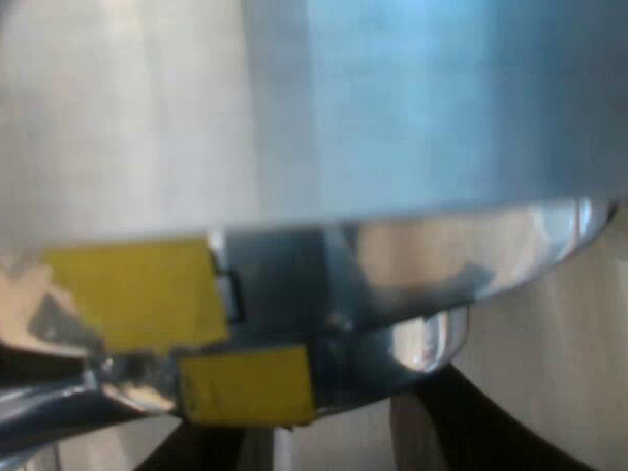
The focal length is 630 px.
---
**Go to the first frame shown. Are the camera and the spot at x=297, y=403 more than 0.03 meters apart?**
yes

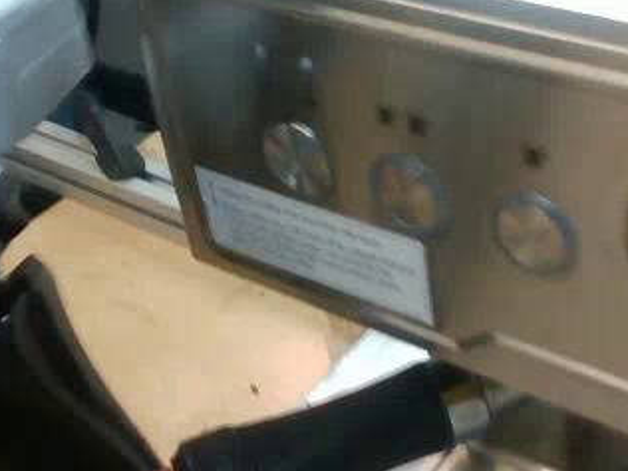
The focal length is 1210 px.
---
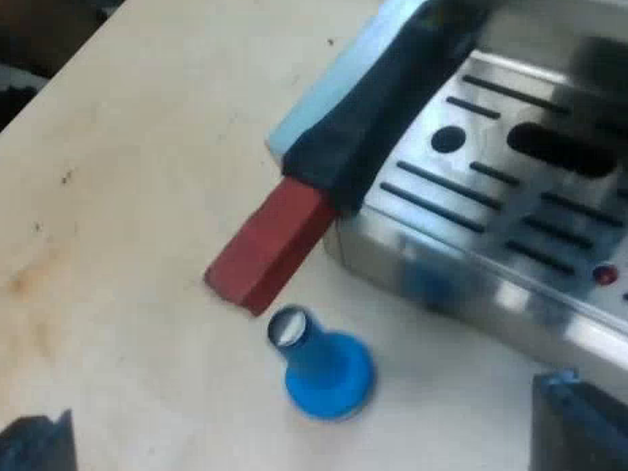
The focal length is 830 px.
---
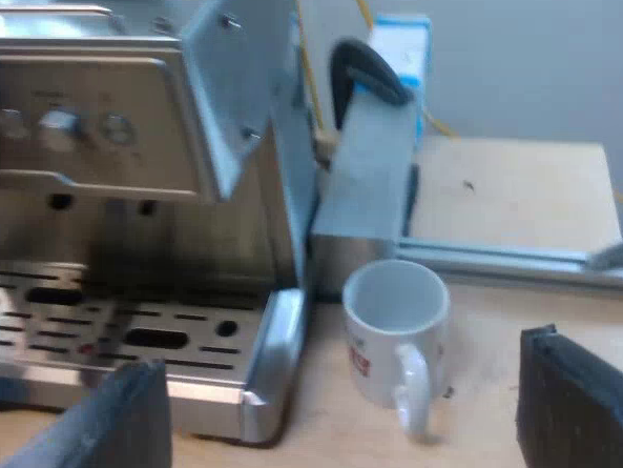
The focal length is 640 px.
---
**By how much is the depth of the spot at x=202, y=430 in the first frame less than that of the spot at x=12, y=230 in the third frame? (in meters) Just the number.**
0.560

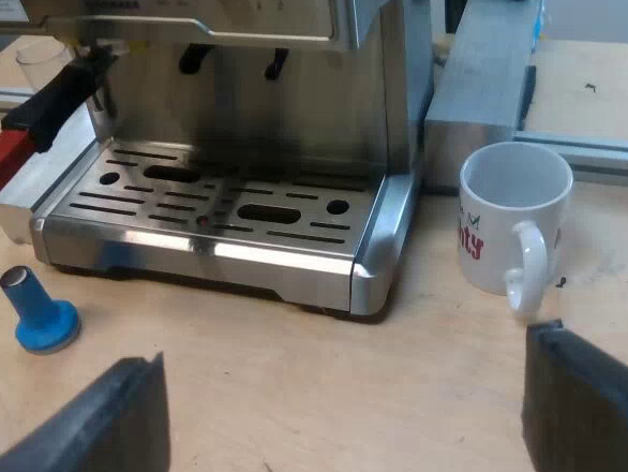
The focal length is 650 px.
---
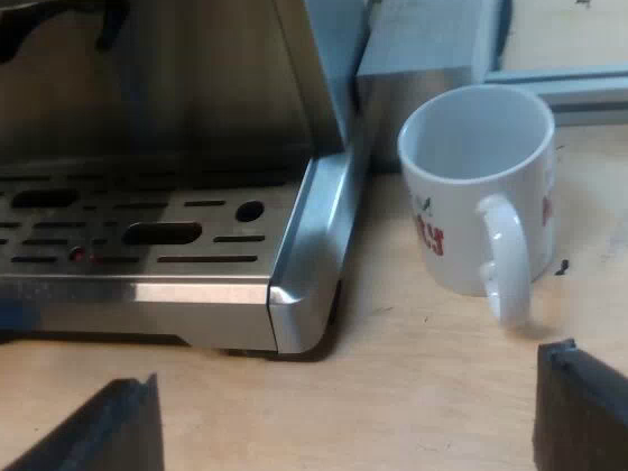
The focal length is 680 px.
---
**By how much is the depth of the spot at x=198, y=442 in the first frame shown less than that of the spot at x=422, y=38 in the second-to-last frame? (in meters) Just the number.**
0.484

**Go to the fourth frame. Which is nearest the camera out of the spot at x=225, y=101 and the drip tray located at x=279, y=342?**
spot at x=225, y=101

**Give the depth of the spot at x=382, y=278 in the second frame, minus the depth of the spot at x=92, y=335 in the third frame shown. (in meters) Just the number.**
-0.262

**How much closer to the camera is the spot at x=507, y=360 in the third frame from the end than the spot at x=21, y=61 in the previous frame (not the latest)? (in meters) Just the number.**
0.143

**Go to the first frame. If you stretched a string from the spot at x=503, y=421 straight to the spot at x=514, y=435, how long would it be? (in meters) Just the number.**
0.003

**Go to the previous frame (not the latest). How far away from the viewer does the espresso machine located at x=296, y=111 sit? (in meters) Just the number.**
0.568

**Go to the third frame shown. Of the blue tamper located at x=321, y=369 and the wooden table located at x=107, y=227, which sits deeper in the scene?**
wooden table

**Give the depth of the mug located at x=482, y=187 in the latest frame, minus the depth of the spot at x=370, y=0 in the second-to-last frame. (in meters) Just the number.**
-0.062

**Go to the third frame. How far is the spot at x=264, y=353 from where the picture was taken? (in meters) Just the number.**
0.494

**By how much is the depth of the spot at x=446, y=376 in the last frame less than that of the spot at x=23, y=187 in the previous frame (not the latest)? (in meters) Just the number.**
0.255

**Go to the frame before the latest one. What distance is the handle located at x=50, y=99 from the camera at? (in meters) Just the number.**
0.449

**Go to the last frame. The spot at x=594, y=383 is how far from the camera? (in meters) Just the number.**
0.093

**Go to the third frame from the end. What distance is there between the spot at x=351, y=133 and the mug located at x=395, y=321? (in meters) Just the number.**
0.249

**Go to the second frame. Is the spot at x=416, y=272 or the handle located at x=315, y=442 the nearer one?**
spot at x=416, y=272

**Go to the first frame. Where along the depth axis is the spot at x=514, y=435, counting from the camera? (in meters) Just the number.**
0.071

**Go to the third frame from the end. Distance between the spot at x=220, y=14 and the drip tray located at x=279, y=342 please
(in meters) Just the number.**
0.262

